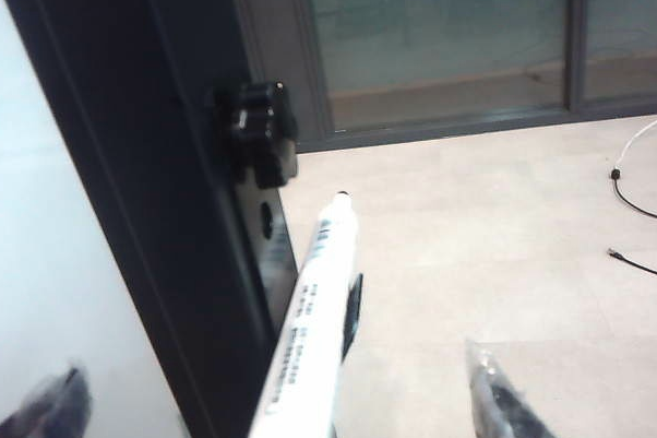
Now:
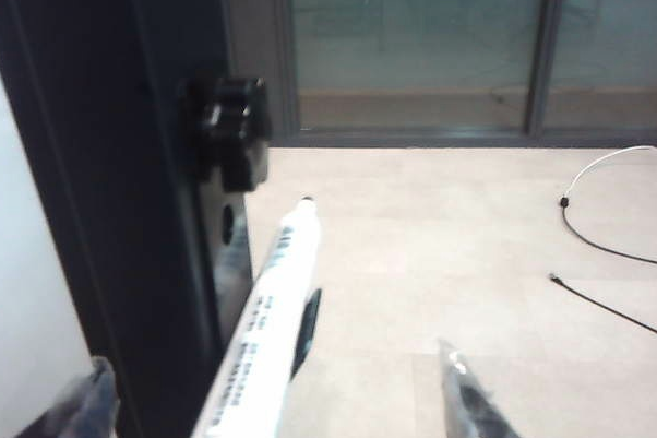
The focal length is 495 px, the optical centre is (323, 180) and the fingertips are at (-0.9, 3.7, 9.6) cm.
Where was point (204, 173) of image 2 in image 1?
[239, 174]
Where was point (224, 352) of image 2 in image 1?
[277, 338]
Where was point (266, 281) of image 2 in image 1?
[310, 271]
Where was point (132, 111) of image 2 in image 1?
[168, 123]
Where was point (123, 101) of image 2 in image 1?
[159, 114]
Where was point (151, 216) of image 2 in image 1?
[195, 218]
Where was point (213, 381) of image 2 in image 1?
[270, 365]
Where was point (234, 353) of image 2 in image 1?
[286, 338]
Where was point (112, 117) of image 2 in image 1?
[151, 130]
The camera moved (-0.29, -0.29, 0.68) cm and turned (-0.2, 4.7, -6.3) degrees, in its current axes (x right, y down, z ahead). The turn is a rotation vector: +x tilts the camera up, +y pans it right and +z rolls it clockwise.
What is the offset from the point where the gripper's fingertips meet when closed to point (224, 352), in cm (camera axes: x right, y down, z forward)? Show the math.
Same point in image 1: (277, 338)
Lens distortion: small
With the camera's turn undone = (277, 338) rotated by (0.2, -4.7, 6.3) degrees = (219, 330)
Disparity in y = 330 - 352 = -22 px
Pixels from centre = 330 - 180 = 150 px
Depth = (focal length * move down - pixels from centre * move ahead) / disparity = (495 * (-0.29) - 150 * 0.68) / (-22) = (-143.55 - 102) / (-22) = -245.55 / (-22) = 11.2 cm
Right of the camera = (x - centre x) * depth / focal length = (224 - 323) * 11.2 / 495 = -2.2 cm
Down from the camera = (y - centre y) * depth / focal length = (352 - 180) * 11.2 / 495 = 3.9 cm
From the fingertips = (right, down, depth) - fingertips = (-2.2, 3.9, 11.2) - (-0.9, 3.7, 9.6) = (-1.3, 0.2, 1.6) cm
Would the fingertips close on that exact spot? maybe
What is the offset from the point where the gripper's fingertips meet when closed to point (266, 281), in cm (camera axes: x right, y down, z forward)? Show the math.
Same point in image 1: (310, 271)
Lens distortion: small
With the camera's turn undone = (310, 271) rotated by (0.2, -4.7, 6.3) degrees = (259, 266)
Disparity in y = 266 - 281 = -15 px
Pixels from centre = 266 - 180 = 86 px
Depth = (focal length * move down - pixels from centre * move ahead) / disparity = (495 * (-0.29) - 86 * 0.68) / (-15) = (-143.55 - 58.48) / (-15) = -202.03 / (-15) = 13.5 cm
Right of the camera = (x - centre x) * depth / focal length = (266 - 323) * 13.5 / 495 = -1.6 cm
Down from the camera = (y - centre y) * depth / focal length = (281 - 180) * 13.5 / 495 = 2.8 cm
From the fingertips = (right, down, depth) - fingertips = (-1.6, 2.8, 13.5) - (-0.9, 3.7, 9.6) = (-0.7, -0.9, 3.9) cm
Would the fingertips close on that exact spot? no
